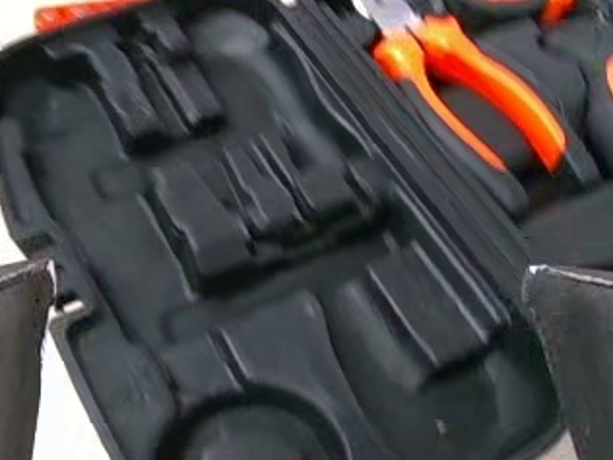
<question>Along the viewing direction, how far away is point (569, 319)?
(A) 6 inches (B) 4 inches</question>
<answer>B</answer>
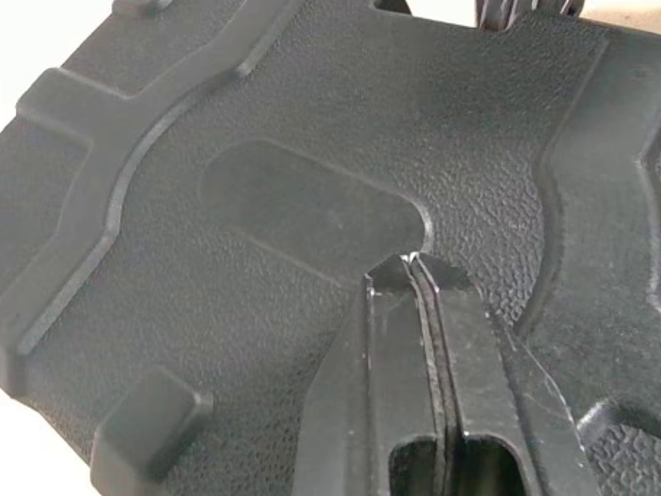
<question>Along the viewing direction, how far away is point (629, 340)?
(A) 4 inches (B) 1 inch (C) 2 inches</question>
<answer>A</answer>
